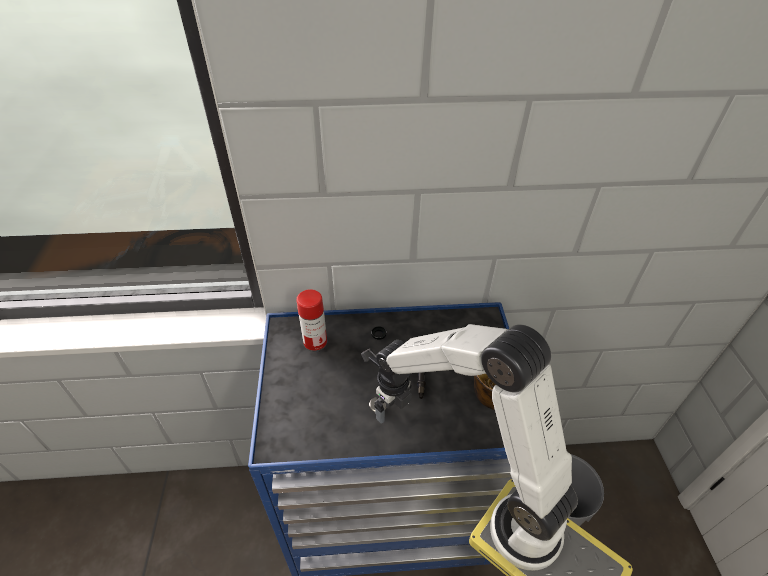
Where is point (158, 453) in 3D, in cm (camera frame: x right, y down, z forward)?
(-89.4, 65.6, 199.7)

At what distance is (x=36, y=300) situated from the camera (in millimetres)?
1518

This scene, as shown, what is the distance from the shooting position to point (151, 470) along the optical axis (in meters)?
2.09

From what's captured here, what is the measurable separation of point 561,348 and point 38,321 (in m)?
1.66

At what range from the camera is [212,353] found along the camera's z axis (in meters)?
1.58

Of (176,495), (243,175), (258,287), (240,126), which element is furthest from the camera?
(176,495)

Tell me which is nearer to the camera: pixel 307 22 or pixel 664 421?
pixel 307 22

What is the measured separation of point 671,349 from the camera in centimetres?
174.9

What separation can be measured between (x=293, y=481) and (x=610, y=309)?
1075 millimetres

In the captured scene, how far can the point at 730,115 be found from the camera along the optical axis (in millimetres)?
1122

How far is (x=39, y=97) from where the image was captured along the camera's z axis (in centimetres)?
270.8

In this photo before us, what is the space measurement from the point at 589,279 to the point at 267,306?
937 mm

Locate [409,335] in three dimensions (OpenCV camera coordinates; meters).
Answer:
(0.071, 0.132, 1.396)

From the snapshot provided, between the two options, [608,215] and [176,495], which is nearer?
[608,215]

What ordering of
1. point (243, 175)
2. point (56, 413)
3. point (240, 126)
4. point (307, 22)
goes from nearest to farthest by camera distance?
point (307, 22)
point (240, 126)
point (243, 175)
point (56, 413)

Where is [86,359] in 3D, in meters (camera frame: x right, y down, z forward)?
(-0.920, 0.221, 1.557)

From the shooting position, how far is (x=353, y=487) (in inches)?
45.16

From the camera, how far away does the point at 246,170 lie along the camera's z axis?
1.13m

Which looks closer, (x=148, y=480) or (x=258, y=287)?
(x=258, y=287)

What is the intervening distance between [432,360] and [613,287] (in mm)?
893

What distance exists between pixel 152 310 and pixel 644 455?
80.62 inches

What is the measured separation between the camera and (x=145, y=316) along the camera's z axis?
1543 mm

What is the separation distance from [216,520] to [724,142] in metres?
2.07
